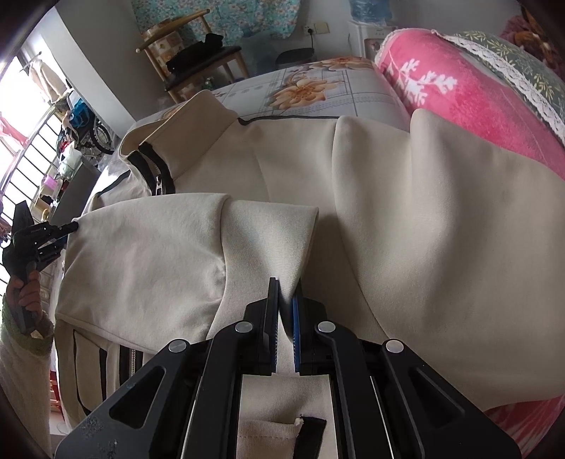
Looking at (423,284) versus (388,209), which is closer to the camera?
(423,284)

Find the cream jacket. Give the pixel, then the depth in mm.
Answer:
(405,218), 113 mm

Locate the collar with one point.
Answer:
(183, 130)

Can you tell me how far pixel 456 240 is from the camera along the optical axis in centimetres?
9.0

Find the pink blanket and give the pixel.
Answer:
(469, 102)

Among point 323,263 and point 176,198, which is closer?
point 323,263

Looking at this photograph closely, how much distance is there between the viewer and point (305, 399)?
9.2 cm

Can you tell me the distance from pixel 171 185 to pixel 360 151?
0.194 m

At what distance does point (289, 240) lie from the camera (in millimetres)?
124

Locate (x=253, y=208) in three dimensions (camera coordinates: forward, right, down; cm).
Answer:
(14.3, -2.4, -1.6)

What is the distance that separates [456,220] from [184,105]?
0.824 feet

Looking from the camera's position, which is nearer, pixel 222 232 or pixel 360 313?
pixel 360 313

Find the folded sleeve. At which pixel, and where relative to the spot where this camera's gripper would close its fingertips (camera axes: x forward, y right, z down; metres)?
[198, 247], offset (0.015, -0.065, -0.026)

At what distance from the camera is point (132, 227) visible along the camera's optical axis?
0.183 meters

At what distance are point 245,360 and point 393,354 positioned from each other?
5.3 cm

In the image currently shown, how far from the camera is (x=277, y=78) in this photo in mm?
287

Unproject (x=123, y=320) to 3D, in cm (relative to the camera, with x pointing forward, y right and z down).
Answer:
(14.4, -15.2, 8.2)

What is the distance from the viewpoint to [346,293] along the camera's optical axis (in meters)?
0.117

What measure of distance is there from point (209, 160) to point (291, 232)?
0.444ft

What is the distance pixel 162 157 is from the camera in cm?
19.3

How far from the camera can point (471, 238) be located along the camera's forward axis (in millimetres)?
89
